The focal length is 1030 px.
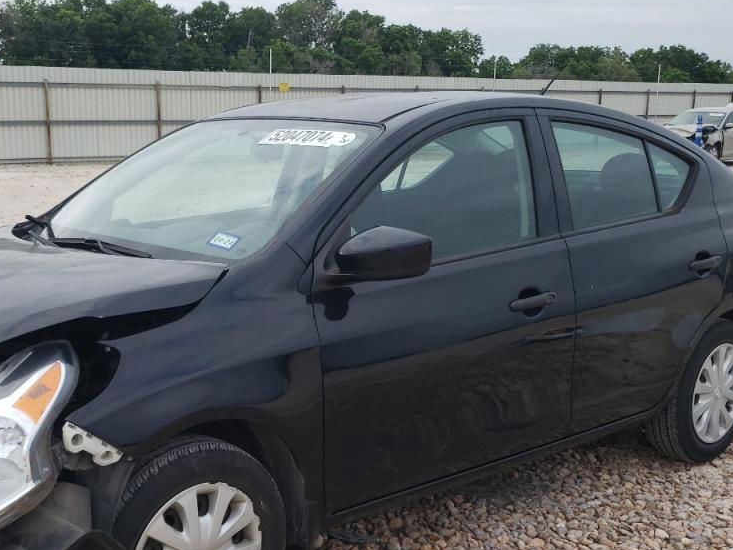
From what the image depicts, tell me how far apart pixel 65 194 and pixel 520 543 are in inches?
628

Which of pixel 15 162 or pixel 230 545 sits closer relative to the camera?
pixel 230 545

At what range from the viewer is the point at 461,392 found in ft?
12.4

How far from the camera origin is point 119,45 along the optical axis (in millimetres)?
60046

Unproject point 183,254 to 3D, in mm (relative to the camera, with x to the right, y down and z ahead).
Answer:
(-631, -71, 3530)

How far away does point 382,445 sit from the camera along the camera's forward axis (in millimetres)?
3559

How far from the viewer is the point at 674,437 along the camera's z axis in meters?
4.91

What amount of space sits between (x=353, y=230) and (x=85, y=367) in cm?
106

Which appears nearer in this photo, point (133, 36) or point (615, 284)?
point (615, 284)

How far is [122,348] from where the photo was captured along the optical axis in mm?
2946

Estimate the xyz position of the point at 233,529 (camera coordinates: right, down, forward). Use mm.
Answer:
(-408, 784, 3109)

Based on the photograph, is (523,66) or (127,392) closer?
(127,392)

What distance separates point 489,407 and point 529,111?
1255 mm

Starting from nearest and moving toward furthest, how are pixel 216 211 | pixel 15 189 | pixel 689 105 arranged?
1. pixel 216 211
2. pixel 15 189
3. pixel 689 105

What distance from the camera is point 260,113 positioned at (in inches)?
173

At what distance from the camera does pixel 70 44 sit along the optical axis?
59.4 m

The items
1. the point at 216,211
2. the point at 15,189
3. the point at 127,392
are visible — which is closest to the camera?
the point at 127,392

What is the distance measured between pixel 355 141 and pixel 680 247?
5.76ft

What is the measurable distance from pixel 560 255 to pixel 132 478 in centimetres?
205

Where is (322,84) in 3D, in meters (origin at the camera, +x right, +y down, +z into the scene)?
(-1.44, -6.07, 33.51)

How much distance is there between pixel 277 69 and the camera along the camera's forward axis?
57998 mm

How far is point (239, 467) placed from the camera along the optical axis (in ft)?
10.1

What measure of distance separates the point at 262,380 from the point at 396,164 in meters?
1.01
